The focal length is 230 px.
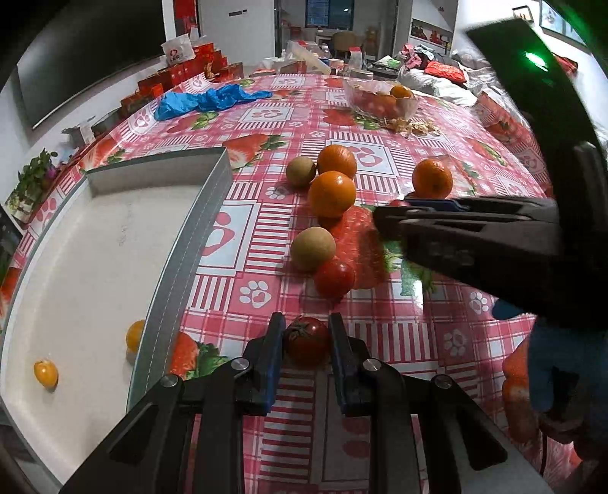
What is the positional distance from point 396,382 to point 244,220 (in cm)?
15.0

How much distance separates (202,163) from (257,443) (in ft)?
0.702

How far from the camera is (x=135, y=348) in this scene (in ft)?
0.310

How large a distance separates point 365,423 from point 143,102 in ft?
6.515

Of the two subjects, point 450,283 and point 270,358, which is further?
point 450,283

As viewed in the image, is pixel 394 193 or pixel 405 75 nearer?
pixel 394 193

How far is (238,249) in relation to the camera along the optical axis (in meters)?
0.158

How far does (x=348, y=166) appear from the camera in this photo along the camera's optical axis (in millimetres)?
174

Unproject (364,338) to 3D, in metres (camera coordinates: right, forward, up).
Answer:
(0.033, 0.125, -0.044)

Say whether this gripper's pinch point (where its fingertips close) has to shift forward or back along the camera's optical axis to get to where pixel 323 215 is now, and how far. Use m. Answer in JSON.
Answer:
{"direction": "forward", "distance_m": 0.038}

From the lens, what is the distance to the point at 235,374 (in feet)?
0.236

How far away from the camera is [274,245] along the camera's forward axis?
16.0cm

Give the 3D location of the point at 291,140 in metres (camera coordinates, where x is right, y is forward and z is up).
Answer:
(-0.017, 0.250, 0.141)

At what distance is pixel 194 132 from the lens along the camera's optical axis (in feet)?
0.909

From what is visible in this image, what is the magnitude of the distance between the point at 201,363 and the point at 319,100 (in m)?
0.424

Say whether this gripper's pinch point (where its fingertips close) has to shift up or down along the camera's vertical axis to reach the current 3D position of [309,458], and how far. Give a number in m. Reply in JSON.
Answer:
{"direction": "down", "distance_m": 0.064}

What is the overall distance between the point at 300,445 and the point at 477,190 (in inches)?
11.64

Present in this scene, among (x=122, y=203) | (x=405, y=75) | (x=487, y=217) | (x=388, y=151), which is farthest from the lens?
(x=405, y=75)

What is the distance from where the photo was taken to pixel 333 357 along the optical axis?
0.092 metres

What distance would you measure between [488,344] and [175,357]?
0.201m

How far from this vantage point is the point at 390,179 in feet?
0.689

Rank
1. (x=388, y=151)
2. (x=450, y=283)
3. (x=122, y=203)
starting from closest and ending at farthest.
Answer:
(x=450, y=283) → (x=122, y=203) → (x=388, y=151)

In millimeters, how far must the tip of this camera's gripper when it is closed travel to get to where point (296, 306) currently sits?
11

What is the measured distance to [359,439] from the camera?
0.303ft

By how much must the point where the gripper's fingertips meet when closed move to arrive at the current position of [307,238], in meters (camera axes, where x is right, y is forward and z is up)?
(0.001, 0.006, 0.048)

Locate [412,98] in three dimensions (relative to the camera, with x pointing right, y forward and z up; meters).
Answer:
(0.162, 0.270, 0.249)

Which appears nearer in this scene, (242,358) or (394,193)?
(242,358)
